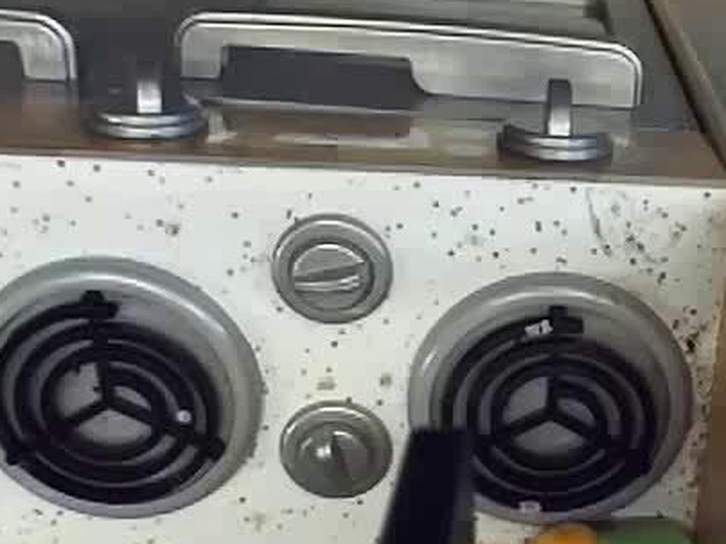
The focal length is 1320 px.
- What's the range from the camera to the spot at [47, 476]?
- 66.2 centimetres
- I wonder if the spot at [656, 54] is further away from the camera than the spot at [401, 385]. Write 1 for yes and 0 for no.
- 1
- The spot at [0, 184] is how far from the spot at [656, 54]?
- 36.0 centimetres
- What is the depth value of the spot at [83, 128]?
- 63.0 centimetres
- Depth of the spot at [0, 184] from the viewer?
- 61.2 centimetres
- Where along the depth axis is the spot at [142, 216], counting from the camera?
- 61.5 centimetres
